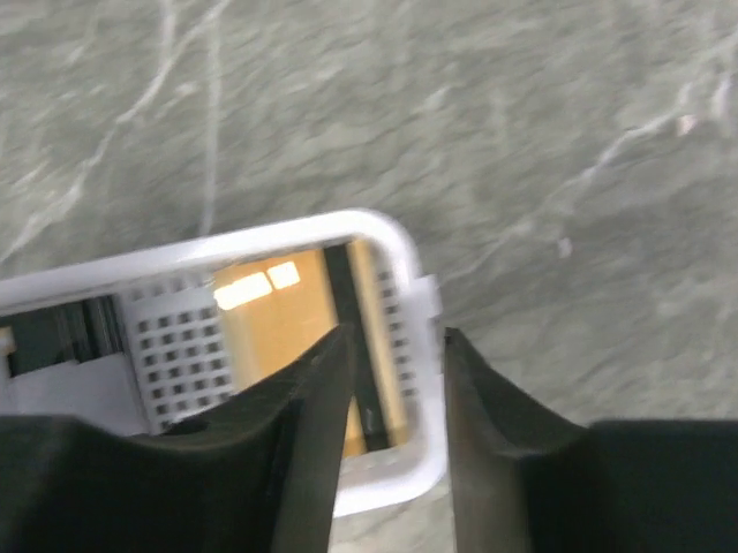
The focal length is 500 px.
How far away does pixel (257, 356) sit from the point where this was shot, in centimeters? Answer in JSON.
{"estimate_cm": 22.0}
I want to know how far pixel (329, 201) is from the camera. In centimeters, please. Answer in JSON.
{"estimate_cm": 21.8}
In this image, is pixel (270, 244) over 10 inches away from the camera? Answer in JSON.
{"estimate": false}
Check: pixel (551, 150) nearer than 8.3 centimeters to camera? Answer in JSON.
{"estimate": false}
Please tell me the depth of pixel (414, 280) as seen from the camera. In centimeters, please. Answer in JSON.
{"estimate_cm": 17.9}
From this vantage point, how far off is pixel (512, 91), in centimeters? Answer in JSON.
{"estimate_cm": 20.8}
